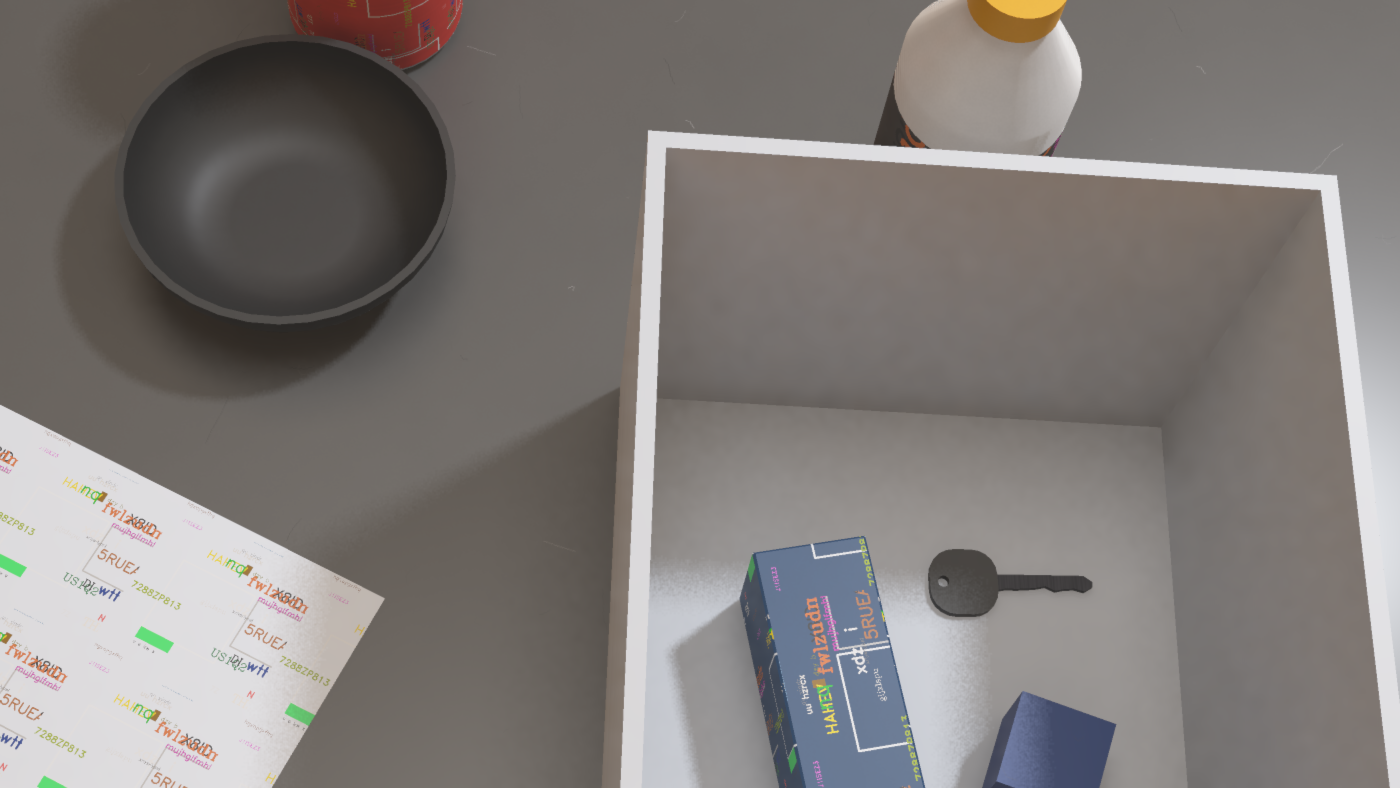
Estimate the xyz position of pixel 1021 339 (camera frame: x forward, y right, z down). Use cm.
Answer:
(70.4, 10.7, -1.8)

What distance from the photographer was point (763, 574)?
2.230ft

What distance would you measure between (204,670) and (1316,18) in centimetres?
49.9

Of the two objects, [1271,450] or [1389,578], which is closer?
[1271,450]

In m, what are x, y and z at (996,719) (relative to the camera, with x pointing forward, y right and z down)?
(0.712, 0.099, 0.109)

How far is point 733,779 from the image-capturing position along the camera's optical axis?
27.42 inches

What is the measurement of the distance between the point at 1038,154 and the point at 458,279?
0.702 ft

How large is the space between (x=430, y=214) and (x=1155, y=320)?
0.26 meters

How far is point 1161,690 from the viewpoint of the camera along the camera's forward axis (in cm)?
72.2

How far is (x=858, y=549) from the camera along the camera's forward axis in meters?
0.69

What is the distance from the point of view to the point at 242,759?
68.9 cm

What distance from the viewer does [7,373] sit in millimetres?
740

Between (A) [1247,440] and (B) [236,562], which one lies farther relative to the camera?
(B) [236,562]

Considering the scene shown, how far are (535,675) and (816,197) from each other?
0.20 meters

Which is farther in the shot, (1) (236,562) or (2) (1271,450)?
(1) (236,562)

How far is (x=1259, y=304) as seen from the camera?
0.66 meters

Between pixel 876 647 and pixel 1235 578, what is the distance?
0.378 feet

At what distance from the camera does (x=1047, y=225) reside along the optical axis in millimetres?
636

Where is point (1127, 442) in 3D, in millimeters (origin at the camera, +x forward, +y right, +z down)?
(760, 153, 17)

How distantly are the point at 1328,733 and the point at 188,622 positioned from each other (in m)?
0.36

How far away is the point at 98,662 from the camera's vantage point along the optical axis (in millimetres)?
699

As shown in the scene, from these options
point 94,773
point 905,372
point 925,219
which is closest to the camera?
point 925,219

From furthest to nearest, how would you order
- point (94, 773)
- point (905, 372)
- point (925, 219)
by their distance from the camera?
point (905, 372) > point (94, 773) > point (925, 219)
